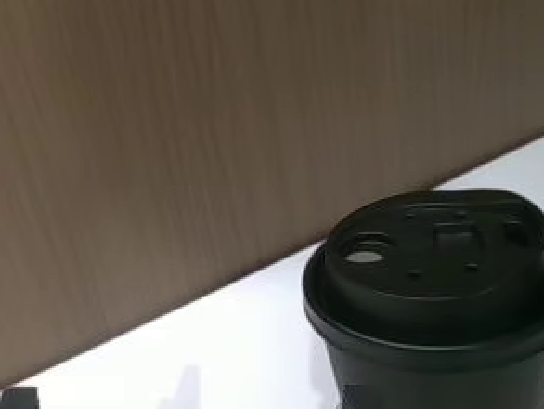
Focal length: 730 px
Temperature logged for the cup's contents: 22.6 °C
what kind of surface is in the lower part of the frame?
It's a plain, bright white surface.
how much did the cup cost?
I can't tell the cup's price from a photo.
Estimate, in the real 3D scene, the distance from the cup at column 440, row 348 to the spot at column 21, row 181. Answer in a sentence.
I get 222 mm.
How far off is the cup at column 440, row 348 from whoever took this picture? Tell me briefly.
220 mm from the camera.
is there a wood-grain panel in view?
Yes, there's a brown wood-grain panel in view.
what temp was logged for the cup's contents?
22.6 °C
